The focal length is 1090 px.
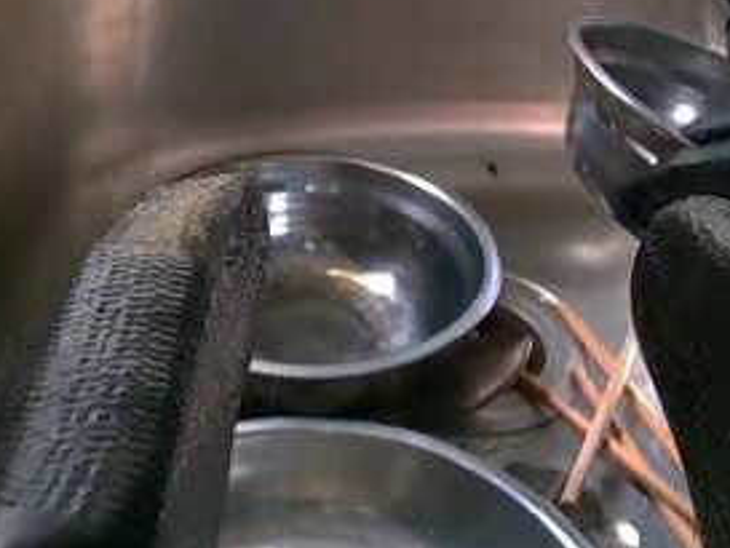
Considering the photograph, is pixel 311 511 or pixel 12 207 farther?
pixel 12 207

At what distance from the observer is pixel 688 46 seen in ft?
1.112

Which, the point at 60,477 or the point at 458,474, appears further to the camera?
the point at 458,474

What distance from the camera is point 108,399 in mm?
65

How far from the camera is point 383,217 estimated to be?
1.690 feet

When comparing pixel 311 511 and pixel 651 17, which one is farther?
pixel 651 17

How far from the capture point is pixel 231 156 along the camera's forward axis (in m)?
0.539

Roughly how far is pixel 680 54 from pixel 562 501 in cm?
17.3

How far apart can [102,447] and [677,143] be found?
0.253 meters

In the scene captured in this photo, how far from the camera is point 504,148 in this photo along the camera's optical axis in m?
0.583

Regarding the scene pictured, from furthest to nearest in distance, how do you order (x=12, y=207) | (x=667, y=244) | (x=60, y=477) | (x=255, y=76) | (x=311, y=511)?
(x=255, y=76) > (x=12, y=207) > (x=311, y=511) > (x=667, y=244) > (x=60, y=477)

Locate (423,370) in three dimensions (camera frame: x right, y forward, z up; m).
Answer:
(0.023, 0.436, -0.037)

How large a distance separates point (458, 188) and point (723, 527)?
1.594 ft

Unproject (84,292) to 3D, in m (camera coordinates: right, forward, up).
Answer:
(-0.019, 0.073, -0.001)

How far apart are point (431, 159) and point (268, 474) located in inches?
9.38

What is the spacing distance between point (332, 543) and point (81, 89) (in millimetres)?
232

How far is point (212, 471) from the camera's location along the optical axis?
78 mm

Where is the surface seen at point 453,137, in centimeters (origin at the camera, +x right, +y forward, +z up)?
(4.8, 58.1, 7.4)

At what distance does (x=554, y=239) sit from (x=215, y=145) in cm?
17.6

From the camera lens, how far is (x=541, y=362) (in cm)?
48.3

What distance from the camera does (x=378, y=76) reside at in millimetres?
571

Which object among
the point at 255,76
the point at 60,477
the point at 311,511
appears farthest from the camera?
the point at 255,76

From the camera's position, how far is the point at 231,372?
86 mm
